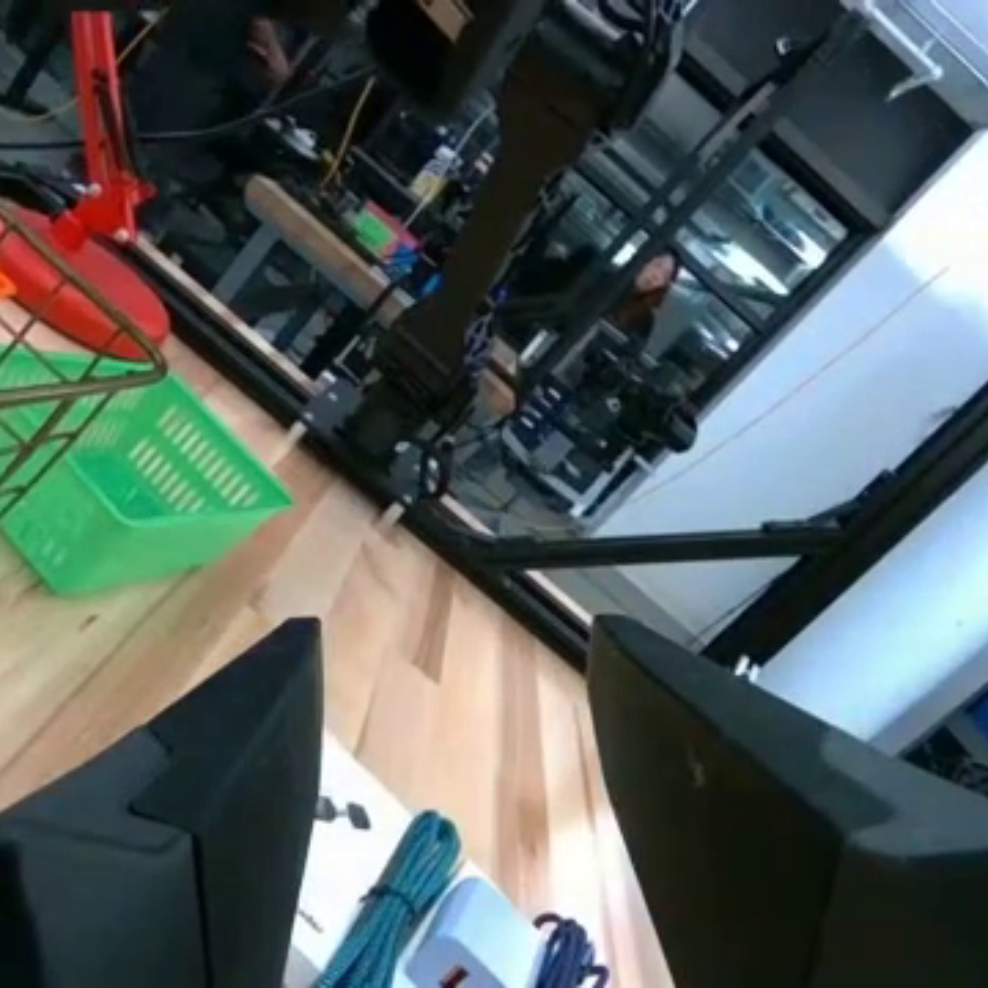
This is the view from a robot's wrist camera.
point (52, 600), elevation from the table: 0 mm.
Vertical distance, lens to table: 232 mm.
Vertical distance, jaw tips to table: 192 mm.
